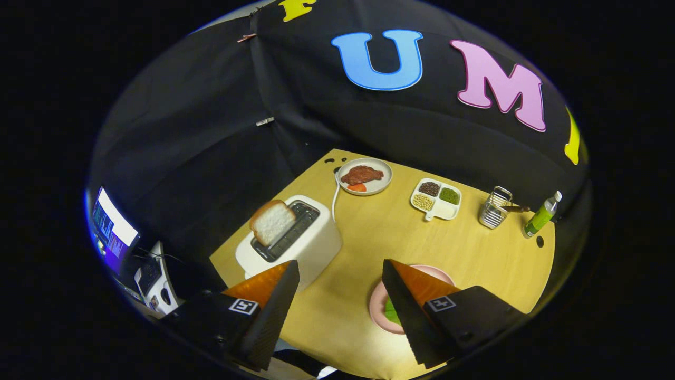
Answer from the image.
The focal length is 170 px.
Question: The round plate at (379, 184) is how far from the camera?
Answer: about 23.5 inches

Question: Give me the range from the camera to the spot at (468, 224).
Answer: about 16.3 inches

Question: How far off is the white divided tray at (445, 210) from whoever took this picture?
Answer: about 17.9 inches

Question: Say which is nearer to the lens: the pink plate at (379, 309) or the spot at (343, 107).
Answer: the pink plate at (379, 309)

Question: From the camera's point of view, is the white toaster at (290, 240) or the spot at (317, 272) farther away?
Answer: the spot at (317, 272)

Question: Check: the spot at (355, 170) nearer than 41 inches to camera?
Answer: yep

Question: What's the camera depth reading for the spot at (249, 203)?
Answer: about 34.5 inches

Question: What's the z-distance of the spot at (330, 250) from the camera?
Answer: about 14.9 inches

